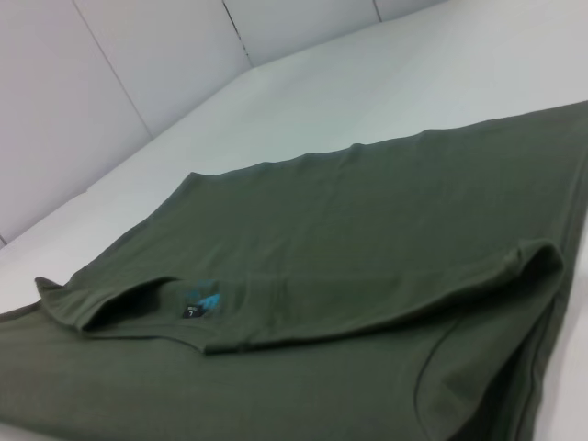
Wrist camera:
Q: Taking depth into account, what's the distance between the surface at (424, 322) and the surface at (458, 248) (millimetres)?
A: About 74 mm.
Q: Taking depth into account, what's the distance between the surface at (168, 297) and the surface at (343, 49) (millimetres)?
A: About 804 mm.
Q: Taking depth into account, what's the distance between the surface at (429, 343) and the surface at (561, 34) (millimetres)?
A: About 514 mm.
